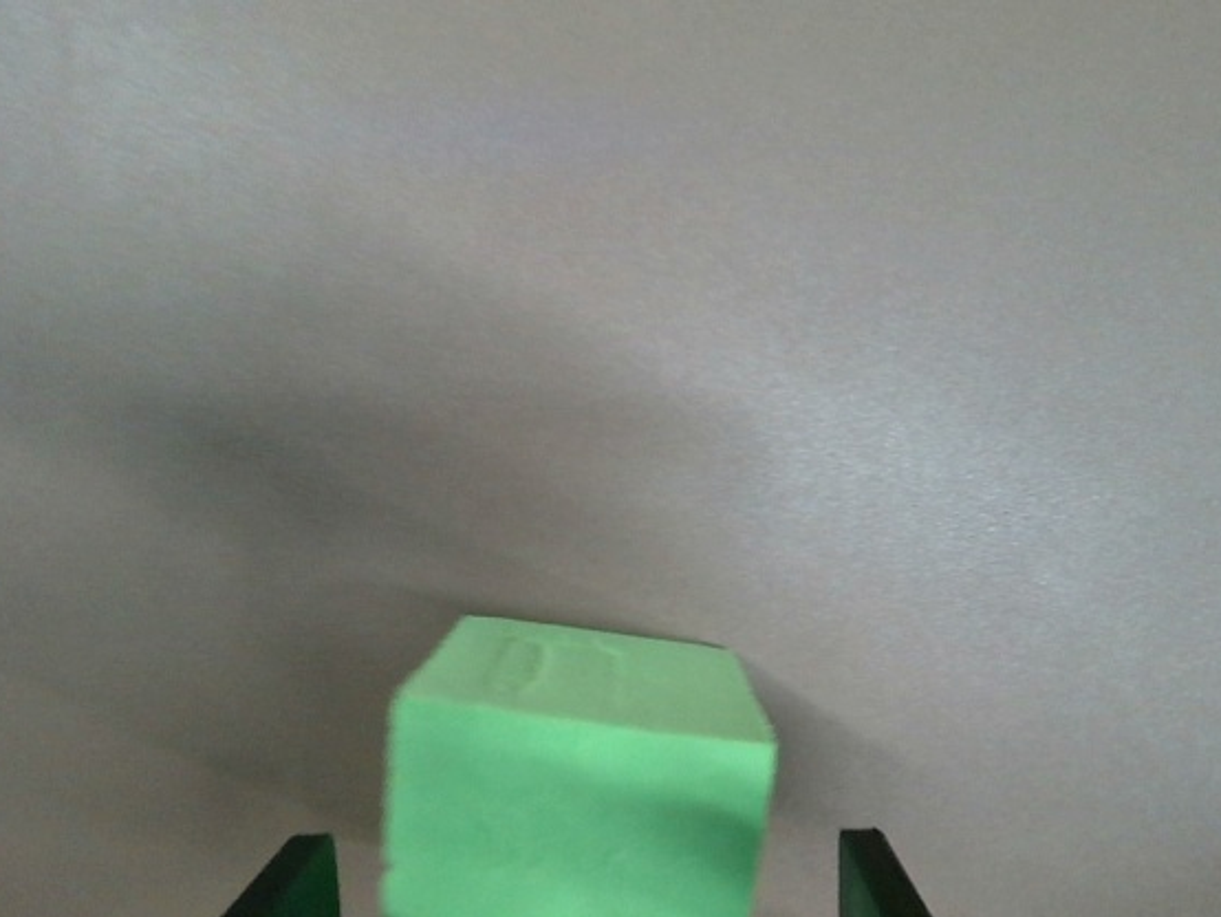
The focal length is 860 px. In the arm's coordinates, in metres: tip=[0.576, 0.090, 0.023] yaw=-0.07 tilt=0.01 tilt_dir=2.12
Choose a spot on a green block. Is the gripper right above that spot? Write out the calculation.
Green block: at (580, 777)
Going straight down, the gripper lands at: (590, 842)
Error right in the image ~ 0.000 m
Error up in the image ~ 0.026 m
Image right, in the arm's axes = (cos(yaw), sin(yaw)) = (cos(-0.07), sin(-0.07)) = (0.998, -0.070)
Image up, in the arm's axes = (-sin(yaw), cos(yaw)) = (0.070, 0.998)
Move = error right * image right + error up * image up = 0.000 * (0.998, -0.070) + 0.026 * (0.070, 0.998) = (0.002, 0.026) m
New position = tip + move = (0.576, 0.090) + (0.002, 0.026) = (0.578, 0.116) m
Length of the move = sqrt(0.002**2 + 0.026**2) = 0.026 m
Lined up (within 0.02 m)? 0.026 >= 0.02, so no
